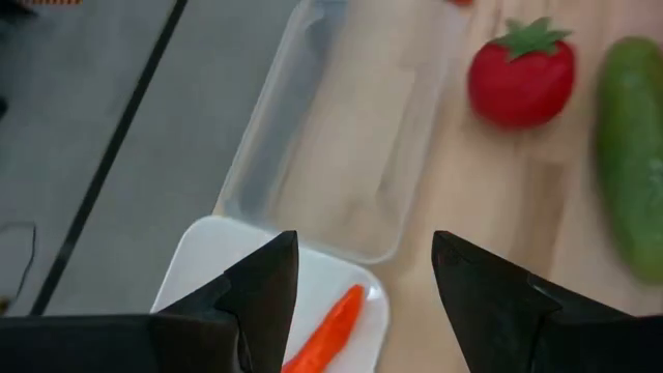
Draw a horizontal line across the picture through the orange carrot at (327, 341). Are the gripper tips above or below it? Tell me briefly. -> In the picture, the gripper tips are above the orange carrot at (327, 341).
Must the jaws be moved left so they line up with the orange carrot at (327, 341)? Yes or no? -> yes
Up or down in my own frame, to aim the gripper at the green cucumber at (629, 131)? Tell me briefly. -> It's up.
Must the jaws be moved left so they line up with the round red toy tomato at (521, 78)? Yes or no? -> no
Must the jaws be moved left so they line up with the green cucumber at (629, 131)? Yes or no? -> no
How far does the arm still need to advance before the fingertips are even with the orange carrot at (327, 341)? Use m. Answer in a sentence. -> Along the gripper's pointing direction, the orange carrot at (327, 341) lies ahead of the fingertips by 0.09 m.
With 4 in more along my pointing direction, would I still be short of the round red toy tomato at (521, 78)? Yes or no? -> yes
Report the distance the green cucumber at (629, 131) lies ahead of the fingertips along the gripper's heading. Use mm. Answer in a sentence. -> The fingertips would draw level with the green cucumber at (629, 131) after a forward move of 108 mm.
